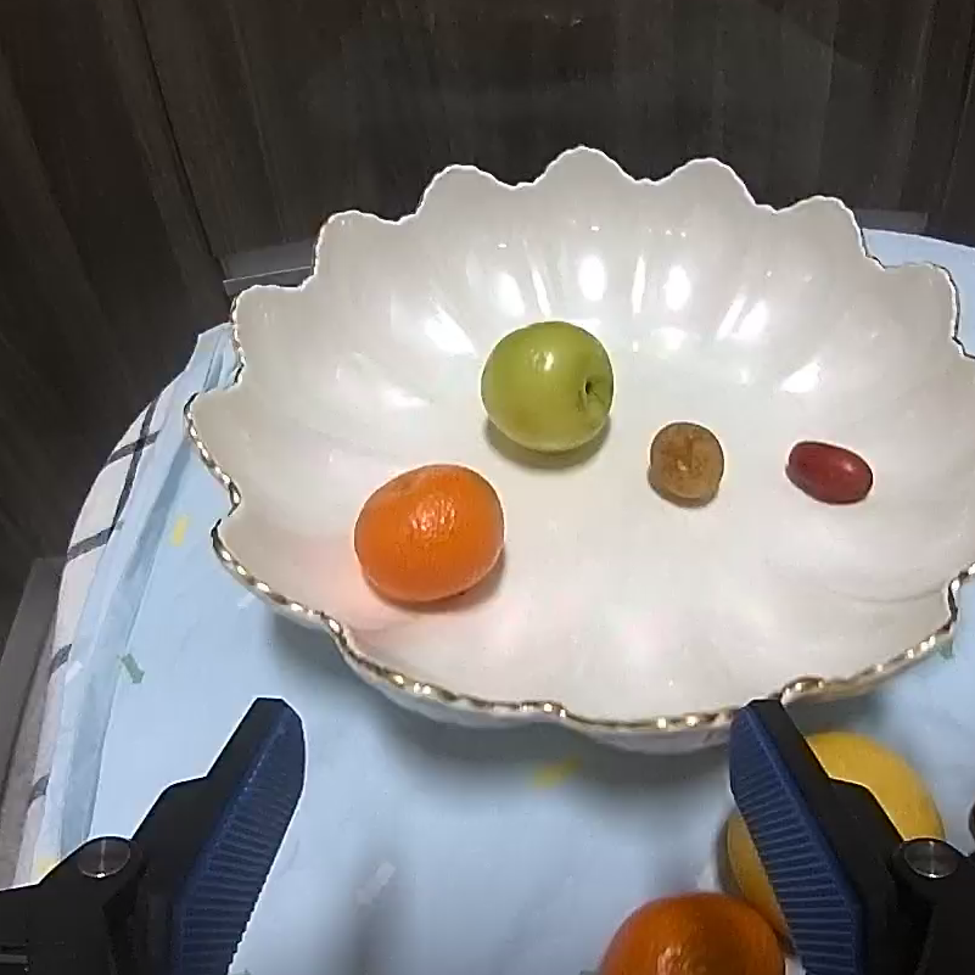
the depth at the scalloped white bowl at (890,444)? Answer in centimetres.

about 26.2 centimetres

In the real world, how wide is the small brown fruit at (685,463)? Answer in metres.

about 0.027 metres

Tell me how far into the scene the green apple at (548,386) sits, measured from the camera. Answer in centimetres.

about 25.8 centimetres

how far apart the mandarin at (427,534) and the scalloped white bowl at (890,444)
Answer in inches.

about 7.0 inches

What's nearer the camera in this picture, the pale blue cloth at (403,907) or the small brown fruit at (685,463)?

the pale blue cloth

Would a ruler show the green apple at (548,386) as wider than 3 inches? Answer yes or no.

no

